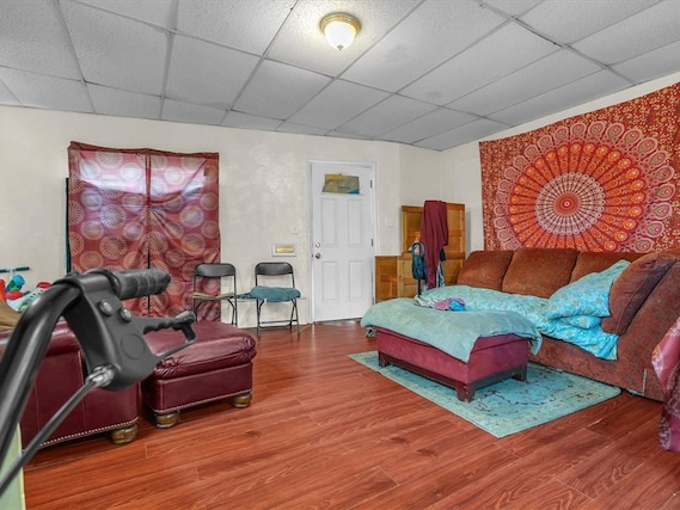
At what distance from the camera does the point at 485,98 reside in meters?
3.55

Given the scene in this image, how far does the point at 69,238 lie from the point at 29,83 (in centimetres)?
143

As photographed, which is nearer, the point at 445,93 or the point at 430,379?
the point at 430,379

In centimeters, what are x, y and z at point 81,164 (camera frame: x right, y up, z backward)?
(-263, 93, -390)

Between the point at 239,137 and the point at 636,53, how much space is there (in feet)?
12.8

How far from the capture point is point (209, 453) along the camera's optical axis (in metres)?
1.85

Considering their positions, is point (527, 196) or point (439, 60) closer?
point (439, 60)

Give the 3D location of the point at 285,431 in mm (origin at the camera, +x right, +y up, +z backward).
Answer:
(-299, -972, -2047)

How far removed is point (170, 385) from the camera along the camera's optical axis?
2.11m

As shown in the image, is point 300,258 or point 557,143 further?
point 300,258

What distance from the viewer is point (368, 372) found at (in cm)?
295

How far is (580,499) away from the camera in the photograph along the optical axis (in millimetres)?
1437

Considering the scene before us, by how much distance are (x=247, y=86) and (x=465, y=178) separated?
3.08 metres

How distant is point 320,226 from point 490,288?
87.0 inches

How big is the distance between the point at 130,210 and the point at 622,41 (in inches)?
182

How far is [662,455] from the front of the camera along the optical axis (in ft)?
5.54

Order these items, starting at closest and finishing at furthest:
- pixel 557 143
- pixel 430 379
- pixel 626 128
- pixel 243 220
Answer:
1. pixel 430 379
2. pixel 626 128
3. pixel 557 143
4. pixel 243 220

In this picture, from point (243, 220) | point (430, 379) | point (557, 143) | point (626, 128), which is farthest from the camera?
point (243, 220)

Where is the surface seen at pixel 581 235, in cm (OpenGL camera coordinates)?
(247, 19, -368)

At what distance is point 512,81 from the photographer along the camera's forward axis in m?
3.20

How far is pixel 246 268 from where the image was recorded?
15.0 feet

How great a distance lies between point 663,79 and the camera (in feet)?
10.0

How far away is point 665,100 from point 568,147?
2.78 feet
